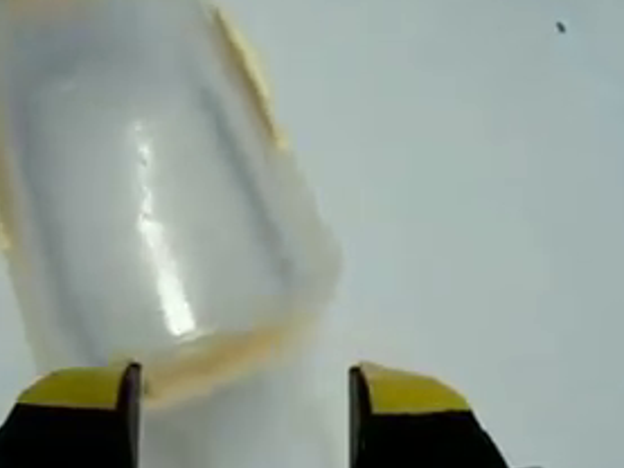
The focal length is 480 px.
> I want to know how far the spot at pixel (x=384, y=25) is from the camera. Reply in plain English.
290 mm.
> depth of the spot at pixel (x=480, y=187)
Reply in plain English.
Maybe 270 mm.
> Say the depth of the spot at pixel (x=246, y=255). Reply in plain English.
Roughly 228 mm.
